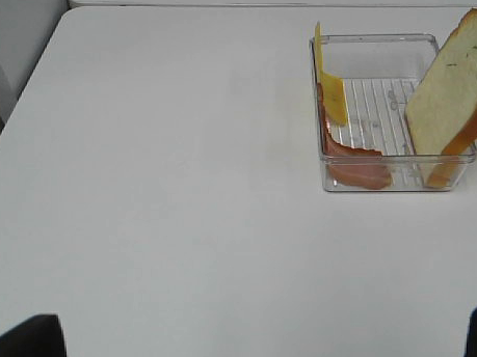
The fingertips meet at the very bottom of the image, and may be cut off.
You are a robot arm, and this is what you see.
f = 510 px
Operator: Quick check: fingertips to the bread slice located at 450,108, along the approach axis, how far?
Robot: about 0.345 m
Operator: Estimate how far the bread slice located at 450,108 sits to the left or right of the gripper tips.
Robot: 0.165 m right
